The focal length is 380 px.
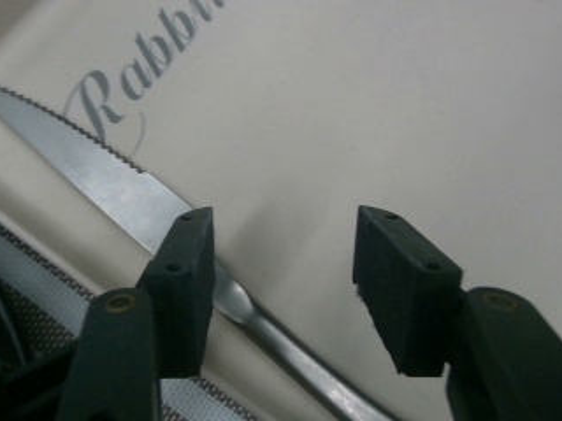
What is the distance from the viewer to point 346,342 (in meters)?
0.14

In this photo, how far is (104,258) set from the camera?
0.415ft

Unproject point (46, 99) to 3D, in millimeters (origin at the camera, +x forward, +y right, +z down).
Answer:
(130, -84, -40)

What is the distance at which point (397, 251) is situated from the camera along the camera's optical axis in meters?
0.08

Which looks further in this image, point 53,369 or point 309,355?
point 309,355

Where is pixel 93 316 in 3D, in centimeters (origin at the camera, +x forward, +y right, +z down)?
(6.1, -3.1, 1.8)

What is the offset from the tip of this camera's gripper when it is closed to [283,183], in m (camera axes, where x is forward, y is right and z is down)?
(0.028, -0.001, -0.016)

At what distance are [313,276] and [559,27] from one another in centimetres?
14.9

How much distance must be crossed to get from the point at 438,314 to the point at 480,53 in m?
0.13

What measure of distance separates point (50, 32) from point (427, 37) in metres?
0.15

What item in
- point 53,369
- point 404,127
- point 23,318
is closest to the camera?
point 53,369

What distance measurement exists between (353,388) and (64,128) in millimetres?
136

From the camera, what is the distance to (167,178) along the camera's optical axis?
13.4 cm

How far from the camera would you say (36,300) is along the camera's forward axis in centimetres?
12.4

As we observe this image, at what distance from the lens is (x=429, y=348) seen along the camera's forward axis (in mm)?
76

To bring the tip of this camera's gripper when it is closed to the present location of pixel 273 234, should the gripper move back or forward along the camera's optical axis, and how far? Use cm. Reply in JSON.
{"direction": "forward", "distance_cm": 2.5}

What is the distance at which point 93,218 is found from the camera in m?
0.13

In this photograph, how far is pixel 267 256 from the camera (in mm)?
136

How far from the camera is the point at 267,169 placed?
14.0cm

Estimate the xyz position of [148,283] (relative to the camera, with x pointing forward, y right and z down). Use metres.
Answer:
(0.070, -0.025, 0.014)

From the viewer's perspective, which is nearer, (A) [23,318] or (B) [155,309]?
(B) [155,309]

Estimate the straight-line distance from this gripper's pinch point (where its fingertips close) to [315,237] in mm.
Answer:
29

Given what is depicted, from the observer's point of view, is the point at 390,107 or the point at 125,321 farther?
the point at 390,107

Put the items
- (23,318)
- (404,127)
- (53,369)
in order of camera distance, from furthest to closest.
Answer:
(404,127) > (23,318) > (53,369)

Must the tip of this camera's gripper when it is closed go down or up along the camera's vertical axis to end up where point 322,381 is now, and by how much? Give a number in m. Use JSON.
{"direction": "down", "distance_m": 0.053}

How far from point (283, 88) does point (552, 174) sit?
113 millimetres

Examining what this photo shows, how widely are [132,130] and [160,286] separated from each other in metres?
0.08
